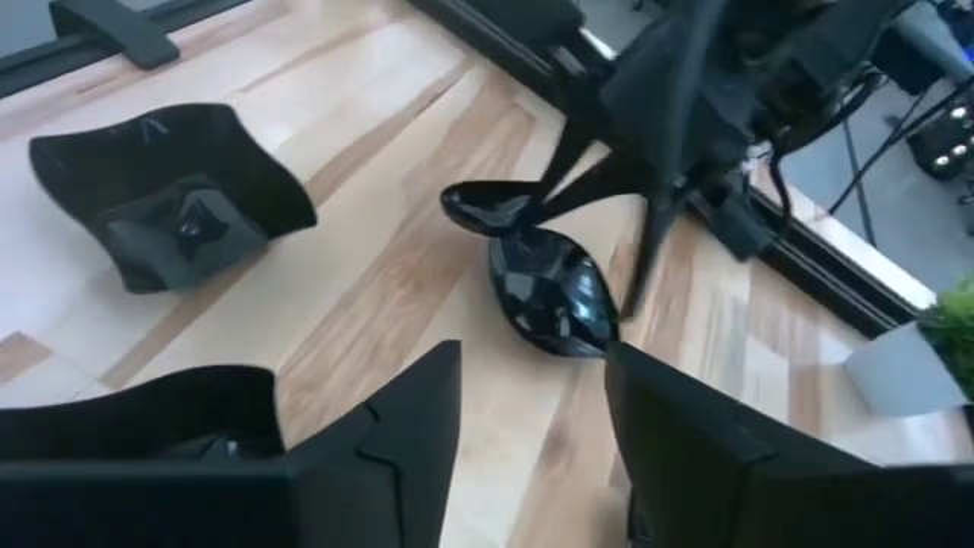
Operator: How wide is the square plate where the fingers would close on it (centimetres)?
Robot: Probably around 8.4cm.
